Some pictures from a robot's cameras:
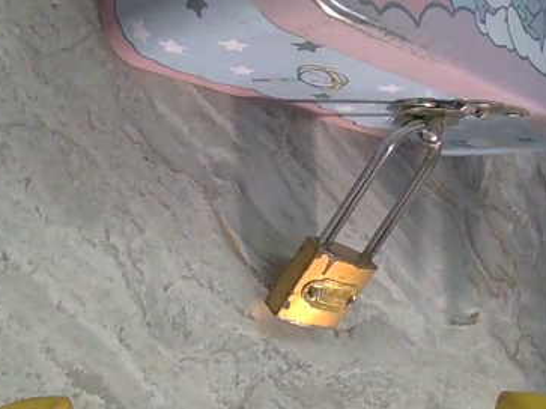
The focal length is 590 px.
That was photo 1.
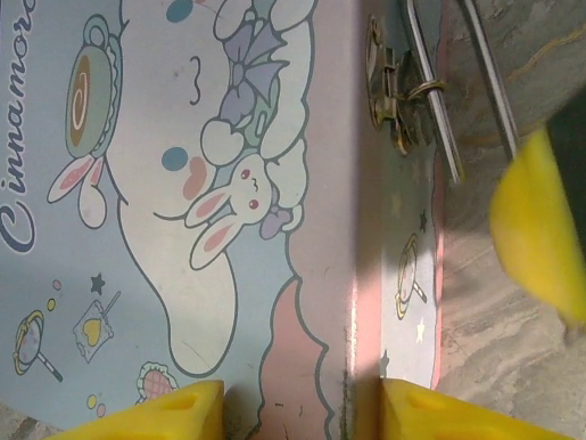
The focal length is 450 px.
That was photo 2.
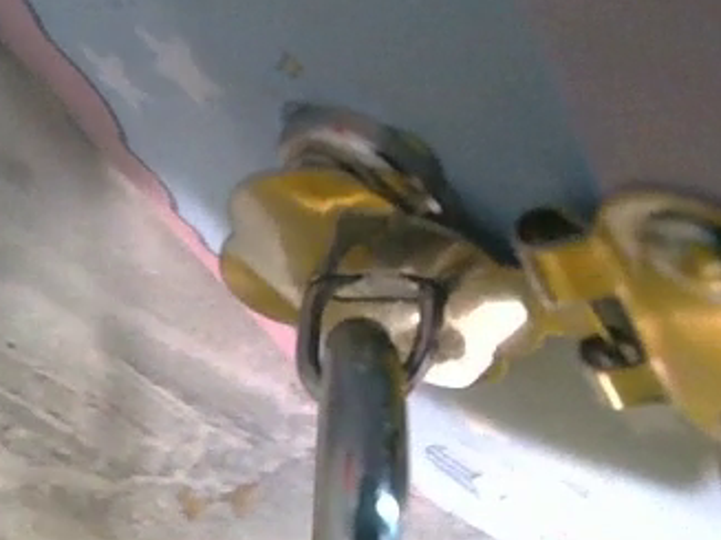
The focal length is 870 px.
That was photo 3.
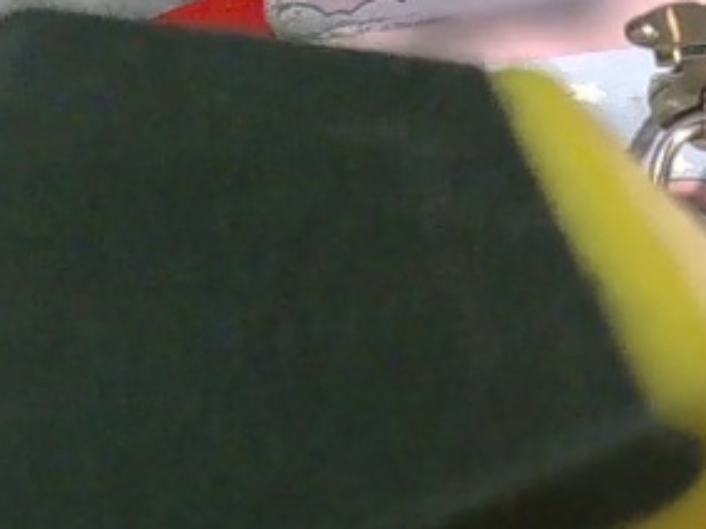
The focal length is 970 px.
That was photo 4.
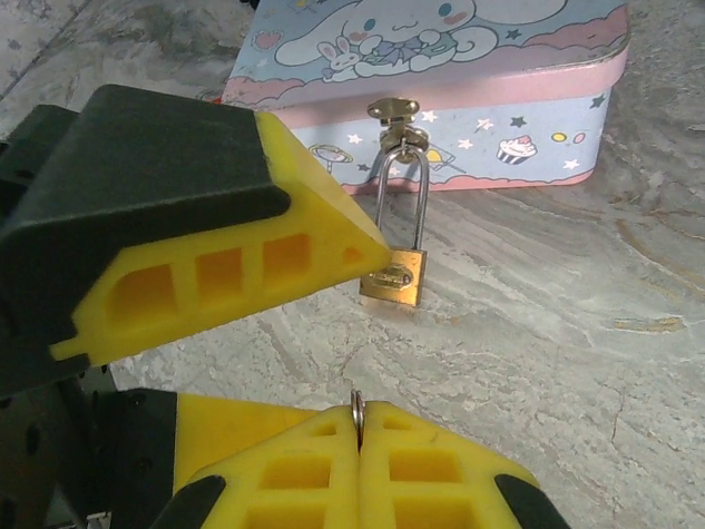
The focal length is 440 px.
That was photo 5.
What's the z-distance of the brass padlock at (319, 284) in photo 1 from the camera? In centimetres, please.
It's about 17.8 centimeters away.
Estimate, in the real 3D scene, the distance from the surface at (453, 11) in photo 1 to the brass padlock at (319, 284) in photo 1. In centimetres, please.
8.8 centimeters
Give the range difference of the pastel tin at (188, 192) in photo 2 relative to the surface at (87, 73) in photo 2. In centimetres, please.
I'd say -2.1 centimeters.
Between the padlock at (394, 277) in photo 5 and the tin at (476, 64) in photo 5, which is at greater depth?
The padlock is the more distant one.
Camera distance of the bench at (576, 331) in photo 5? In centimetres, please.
Estimated at 18.1 centimeters.
